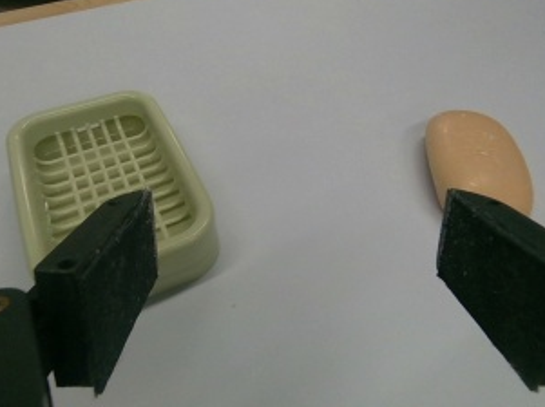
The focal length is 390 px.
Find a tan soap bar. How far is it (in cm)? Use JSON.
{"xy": [477, 161], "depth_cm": 22.8}
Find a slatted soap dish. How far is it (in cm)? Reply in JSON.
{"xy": [95, 149], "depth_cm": 23.2}
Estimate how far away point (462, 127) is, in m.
0.248
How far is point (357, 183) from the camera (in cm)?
24.5
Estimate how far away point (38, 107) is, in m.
0.279
